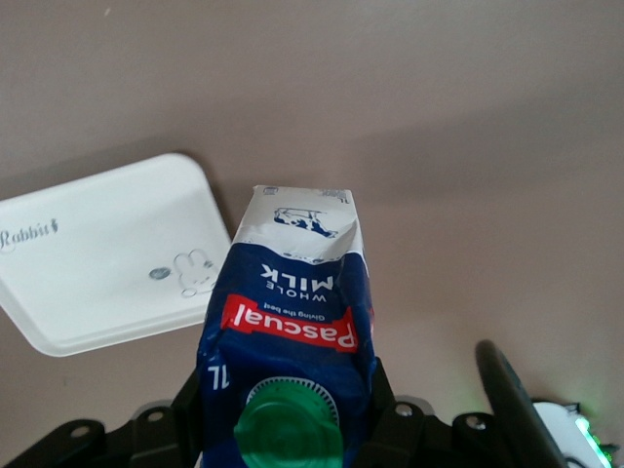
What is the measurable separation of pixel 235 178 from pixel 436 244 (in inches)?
10.33

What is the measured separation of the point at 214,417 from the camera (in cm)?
13.1

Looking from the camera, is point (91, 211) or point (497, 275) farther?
point (497, 275)

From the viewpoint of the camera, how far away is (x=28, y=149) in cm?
40.7

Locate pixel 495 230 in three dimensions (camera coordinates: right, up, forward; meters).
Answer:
(0.231, 0.006, 0.478)

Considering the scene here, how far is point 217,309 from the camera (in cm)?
14.9

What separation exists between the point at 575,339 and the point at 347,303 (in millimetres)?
569

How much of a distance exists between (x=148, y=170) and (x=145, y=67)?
105 mm

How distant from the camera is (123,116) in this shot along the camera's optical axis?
39.7 cm

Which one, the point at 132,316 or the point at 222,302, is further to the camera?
the point at 132,316

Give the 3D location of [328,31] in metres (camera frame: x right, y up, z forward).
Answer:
(0.014, 0.202, 0.372)

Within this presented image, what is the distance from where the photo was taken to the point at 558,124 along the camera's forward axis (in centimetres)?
42.2

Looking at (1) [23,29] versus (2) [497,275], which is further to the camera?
(2) [497,275]

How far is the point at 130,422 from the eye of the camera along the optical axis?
0.374ft

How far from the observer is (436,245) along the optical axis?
0.483 metres

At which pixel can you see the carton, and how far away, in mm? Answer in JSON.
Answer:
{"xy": [292, 322], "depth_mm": 152}

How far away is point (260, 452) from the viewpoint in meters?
0.122
